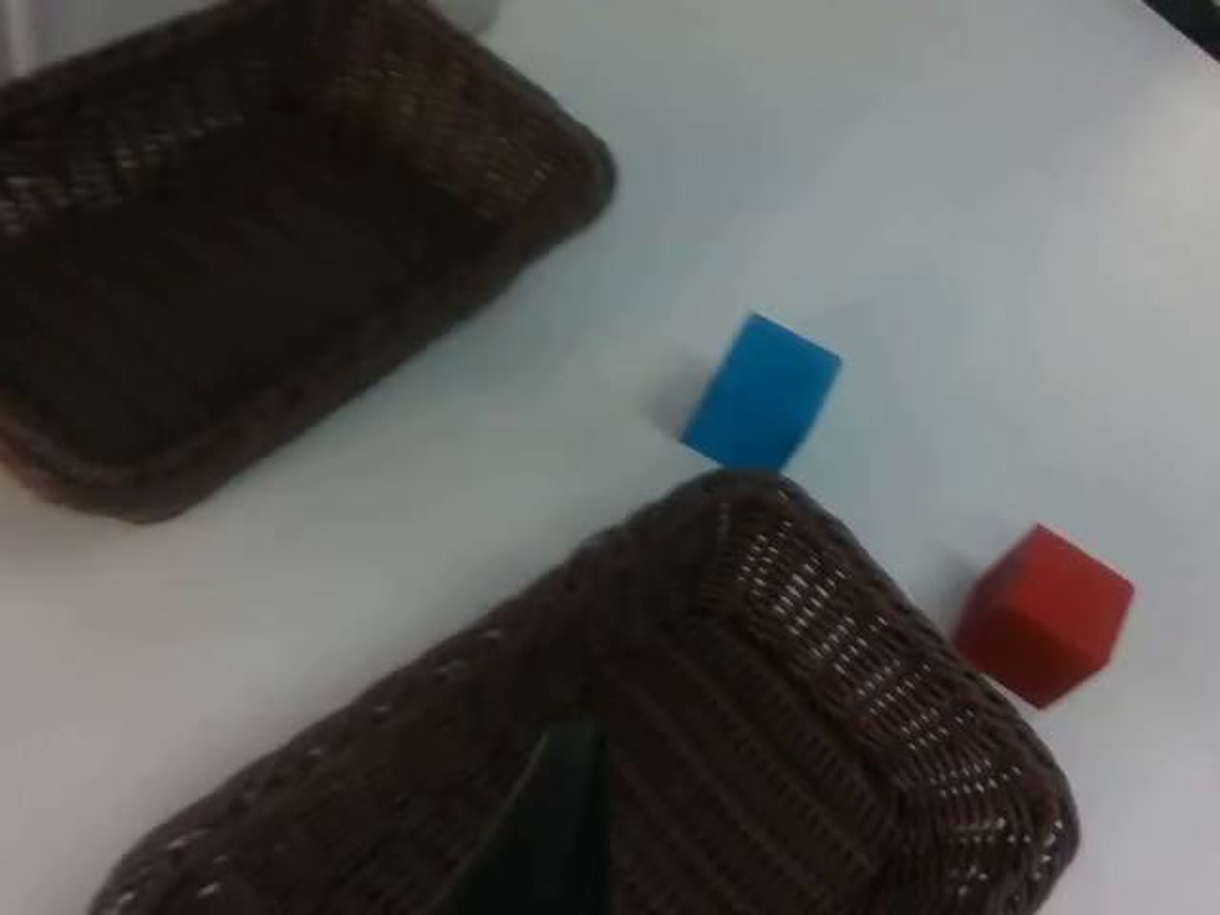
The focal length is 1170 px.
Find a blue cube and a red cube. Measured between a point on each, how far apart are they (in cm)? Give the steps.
Blue cube: at (765, 391), depth: about 50.8 cm
Red cube: at (1047, 610), depth: about 48.2 cm
Difference across the image: about 14.5 cm
Depth difference = 50.8 - 48.2 = 2.6 cm
Distance = sqrt(difference across the image^2 + depth difference^2) = sqrt(14.5^2 + 2.6^2) = 14.7 cm
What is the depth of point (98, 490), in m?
0.379
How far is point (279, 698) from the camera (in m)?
0.430
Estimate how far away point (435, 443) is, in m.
0.510
